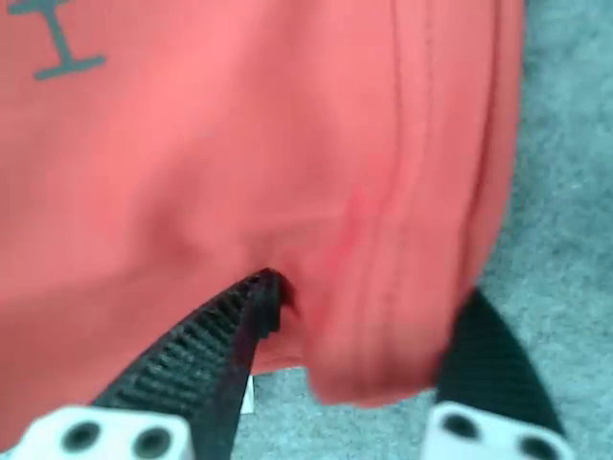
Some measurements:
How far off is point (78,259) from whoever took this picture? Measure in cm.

Measured from the camera, point (78,259) is 14.1 centimeters away.

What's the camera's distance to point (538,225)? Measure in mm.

Point (538,225) sits 114 millimeters from the camera.

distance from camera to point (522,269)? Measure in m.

From the viewpoint of this photo, point (522,269) is 0.119 meters away.

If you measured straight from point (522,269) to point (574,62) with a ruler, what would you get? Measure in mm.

The Euclidean distance from point (522,269) to point (574,62) measures 53 millimeters.

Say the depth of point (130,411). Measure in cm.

Along the camera's viewing axis, point (130,411) is 8.1 centimeters out.

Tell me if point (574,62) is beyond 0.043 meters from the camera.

Yes.

